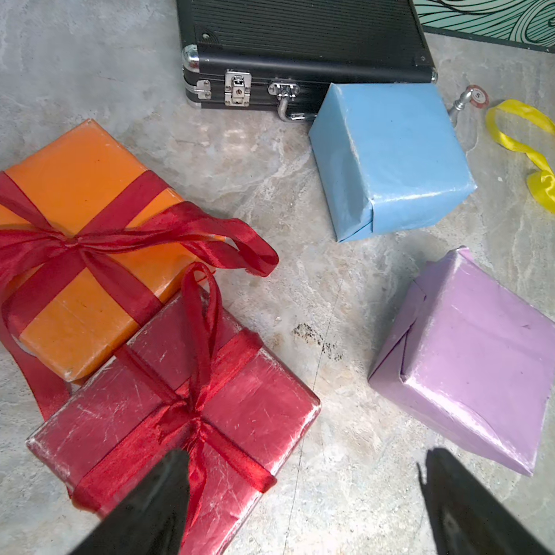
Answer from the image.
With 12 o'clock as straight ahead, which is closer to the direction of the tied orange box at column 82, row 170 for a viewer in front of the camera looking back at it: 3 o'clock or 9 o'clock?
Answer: 3 o'clock.
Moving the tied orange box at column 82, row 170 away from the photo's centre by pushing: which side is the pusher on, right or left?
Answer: Right.
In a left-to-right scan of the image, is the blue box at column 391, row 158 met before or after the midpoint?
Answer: After.
